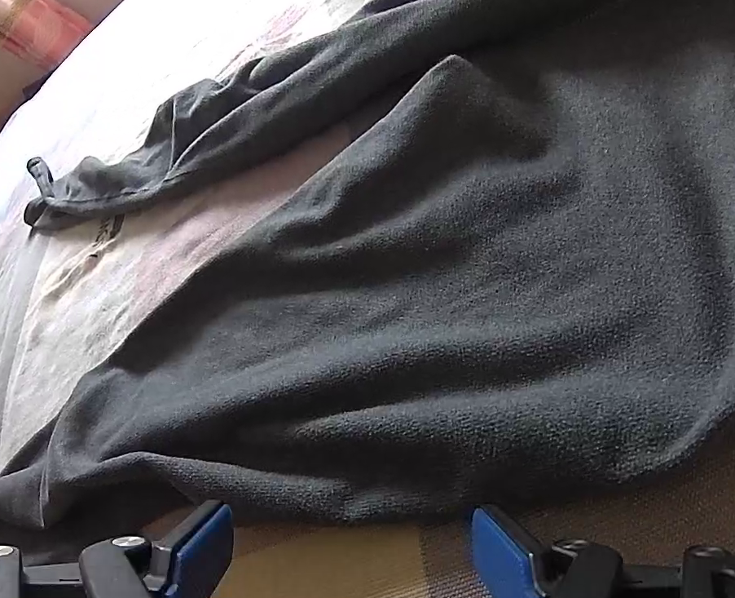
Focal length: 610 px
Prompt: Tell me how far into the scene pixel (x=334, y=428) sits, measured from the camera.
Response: 199 mm

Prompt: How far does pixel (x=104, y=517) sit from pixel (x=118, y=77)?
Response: 679 mm

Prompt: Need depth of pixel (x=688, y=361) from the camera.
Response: 149 mm

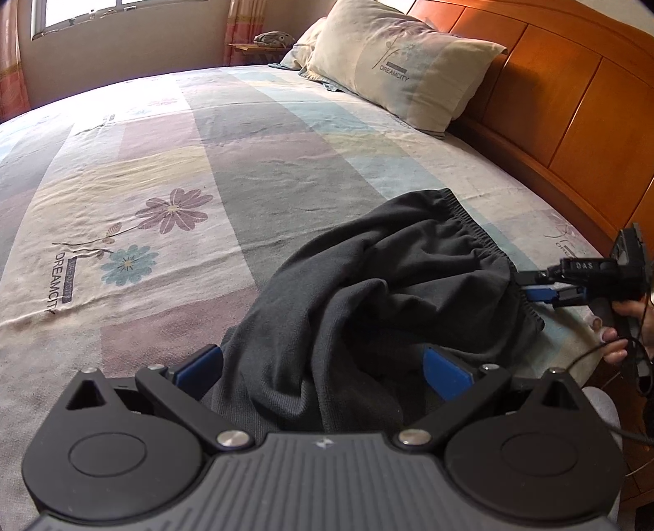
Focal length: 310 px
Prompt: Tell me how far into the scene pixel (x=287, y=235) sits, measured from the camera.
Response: 375 mm

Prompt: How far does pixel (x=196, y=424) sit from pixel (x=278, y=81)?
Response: 1226 mm

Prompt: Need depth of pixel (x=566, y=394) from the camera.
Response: 68 mm

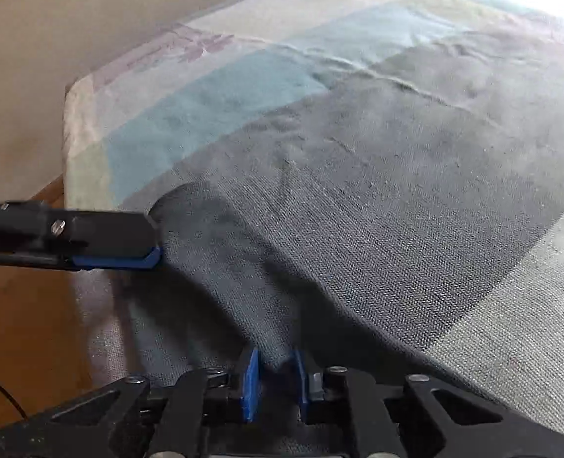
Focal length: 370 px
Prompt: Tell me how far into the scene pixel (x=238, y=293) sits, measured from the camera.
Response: 172 mm

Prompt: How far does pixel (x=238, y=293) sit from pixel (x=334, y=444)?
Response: 83 mm

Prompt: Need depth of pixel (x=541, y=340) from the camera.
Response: 130 mm

